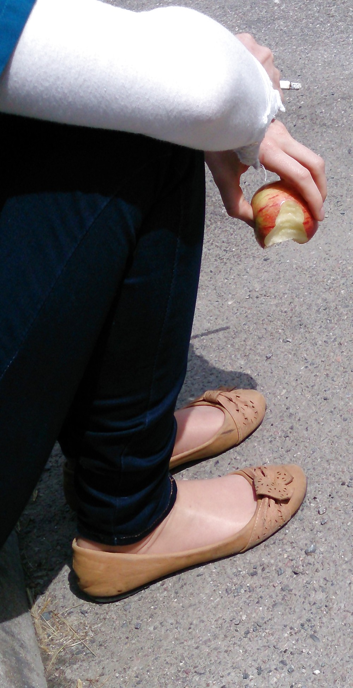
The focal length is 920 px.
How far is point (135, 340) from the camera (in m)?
0.754
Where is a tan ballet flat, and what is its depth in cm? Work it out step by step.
Position in the image: (150, 566)
Endpoints: (82, 589), (305, 488)
Span in pixels = √((305 - 82)² + (589 - 488)²) = 245 px
Real span ≈ 24.5 cm
Distance from the camera = focal length · real span / span in pixels = 920 · 24.5 / 245 = 92.0 cm
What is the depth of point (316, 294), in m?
1.233
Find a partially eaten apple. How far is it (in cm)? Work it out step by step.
Position in the image: (281, 215)
Endpoints: (257, 190), (307, 241)
Span in pixels = √((307 - 257)² + (241 - 190)²) = 71 px
Real span ≈ 6.6 cm
Distance from the camera = focal length · real span / span in pixels = 920 · 6.6 / 71 = 85.5 cm
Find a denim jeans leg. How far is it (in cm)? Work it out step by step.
Position in the image: (139, 370)
Endpoints: (104, 540), (186, 150)
Span in pixels = √((186 - 104)² + (540 - 150)²) = 399 px
Real span ≈ 33.8 cm
Distance from the camera = focal length · real span / span in pixels = 920 · 33.8 / 399 = 77.9 cm
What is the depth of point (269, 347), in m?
1.168
